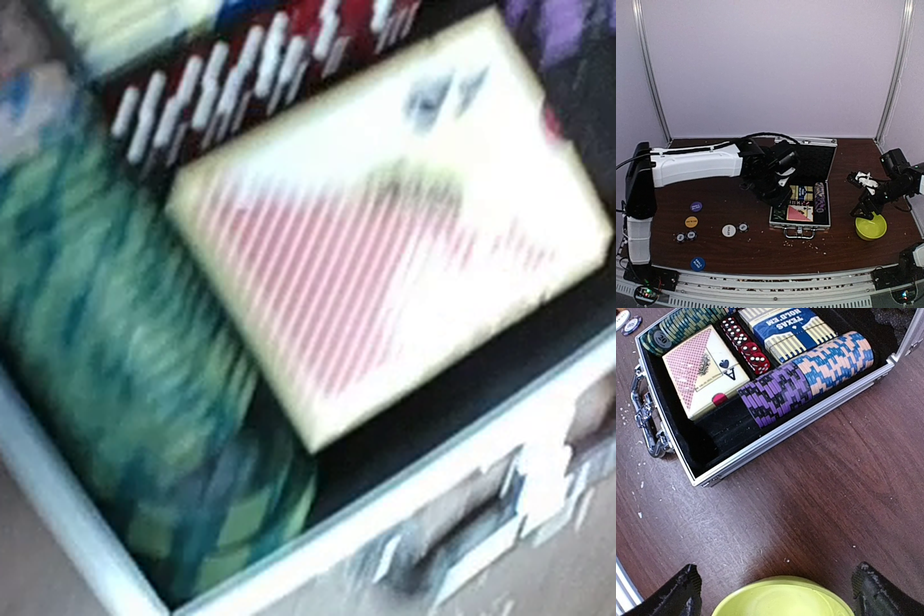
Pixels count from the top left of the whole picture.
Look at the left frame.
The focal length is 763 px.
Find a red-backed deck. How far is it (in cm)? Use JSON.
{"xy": [399, 211], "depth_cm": 16.4}
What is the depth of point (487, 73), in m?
0.162
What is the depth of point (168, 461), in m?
0.150
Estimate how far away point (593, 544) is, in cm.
20.8
